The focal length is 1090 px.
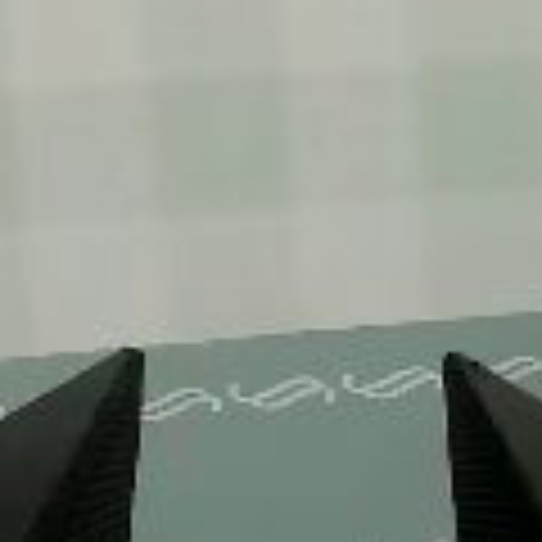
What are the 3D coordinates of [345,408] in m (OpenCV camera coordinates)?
(0.023, 0.042, 0.336)

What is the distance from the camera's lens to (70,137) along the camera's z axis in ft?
1.03

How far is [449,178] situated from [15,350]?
13.9 centimetres

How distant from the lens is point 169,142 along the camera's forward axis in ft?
1.04

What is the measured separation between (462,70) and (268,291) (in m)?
0.09

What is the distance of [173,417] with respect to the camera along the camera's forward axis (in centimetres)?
33.3

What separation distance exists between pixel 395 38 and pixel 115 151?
0.290 ft

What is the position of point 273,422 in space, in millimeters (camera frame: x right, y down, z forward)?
(1, 46, 335)

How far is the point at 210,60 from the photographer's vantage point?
31.3 centimetres

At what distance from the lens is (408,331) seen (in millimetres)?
334

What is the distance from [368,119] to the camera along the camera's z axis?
1.050 feet

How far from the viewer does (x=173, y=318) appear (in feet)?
1.07

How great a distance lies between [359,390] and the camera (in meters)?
0.34

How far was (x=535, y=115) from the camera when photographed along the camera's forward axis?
1.061ft

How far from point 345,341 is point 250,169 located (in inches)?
2.37

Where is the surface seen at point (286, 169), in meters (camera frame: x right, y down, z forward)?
(0.005, -0.030, 0.321)

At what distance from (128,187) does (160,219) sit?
13mm

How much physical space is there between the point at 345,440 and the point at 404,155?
0.09 metres
